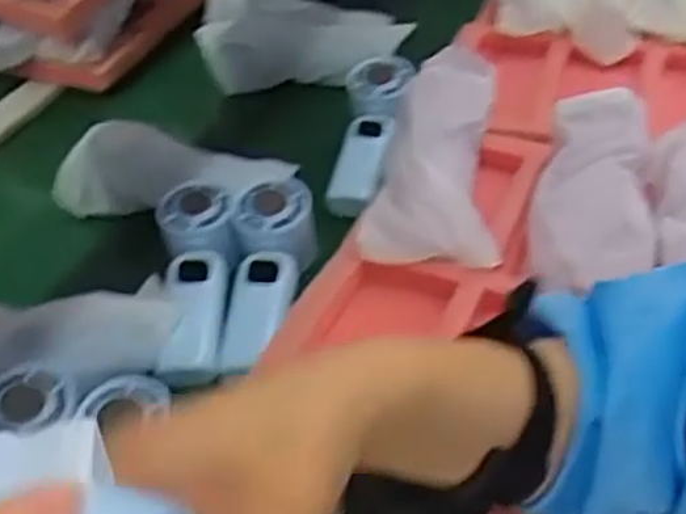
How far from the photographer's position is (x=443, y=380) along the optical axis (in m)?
0.33

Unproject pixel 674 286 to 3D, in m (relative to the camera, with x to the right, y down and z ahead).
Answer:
(0.151, 0.013, 0.400)

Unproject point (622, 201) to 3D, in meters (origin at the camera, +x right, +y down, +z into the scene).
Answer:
(0.178, -0.036, 0.559)

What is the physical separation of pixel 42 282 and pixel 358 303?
1.355 ft

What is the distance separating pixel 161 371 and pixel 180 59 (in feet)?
1.37

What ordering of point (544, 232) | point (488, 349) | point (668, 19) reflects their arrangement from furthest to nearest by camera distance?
point (668, 19)
point (544, 232)
point (488, 349)

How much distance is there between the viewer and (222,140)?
86.3 centimetres

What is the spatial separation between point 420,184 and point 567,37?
0.828ft

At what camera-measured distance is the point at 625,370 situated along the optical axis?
37.6cm

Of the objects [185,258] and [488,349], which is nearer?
[488,349]

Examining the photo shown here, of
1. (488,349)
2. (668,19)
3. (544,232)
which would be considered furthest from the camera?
(668,19)

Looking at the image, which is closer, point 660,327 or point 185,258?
point 660,327

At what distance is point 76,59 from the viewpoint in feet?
2.70

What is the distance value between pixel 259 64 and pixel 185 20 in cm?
11.4

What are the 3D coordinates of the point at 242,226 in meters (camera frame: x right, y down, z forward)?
(-0.070, -0.021, 0.599)

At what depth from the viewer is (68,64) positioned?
824mm

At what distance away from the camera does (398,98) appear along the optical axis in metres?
0.70

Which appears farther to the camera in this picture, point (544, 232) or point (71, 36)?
point (71, 36)

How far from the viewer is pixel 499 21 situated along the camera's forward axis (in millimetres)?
787

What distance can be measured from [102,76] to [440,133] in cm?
37.1

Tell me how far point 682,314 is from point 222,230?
31.2 centimetres

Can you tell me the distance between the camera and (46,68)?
832mm

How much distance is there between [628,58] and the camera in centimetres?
77.2
